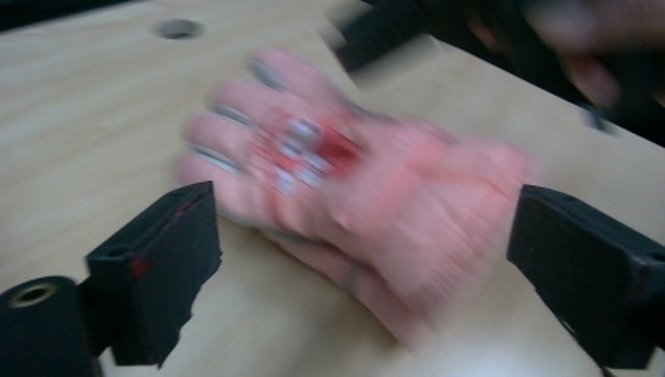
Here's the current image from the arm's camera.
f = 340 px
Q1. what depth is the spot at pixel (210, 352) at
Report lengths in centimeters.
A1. about 18.2 cm

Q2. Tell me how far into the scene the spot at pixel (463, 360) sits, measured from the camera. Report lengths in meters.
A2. about 0.197 m

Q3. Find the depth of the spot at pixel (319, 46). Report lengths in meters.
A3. about 0.402 m

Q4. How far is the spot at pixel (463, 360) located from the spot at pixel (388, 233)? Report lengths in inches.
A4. about 3.9 in

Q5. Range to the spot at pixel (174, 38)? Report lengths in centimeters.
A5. about 37.3 cm

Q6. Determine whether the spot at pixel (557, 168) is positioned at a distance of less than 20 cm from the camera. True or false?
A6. false

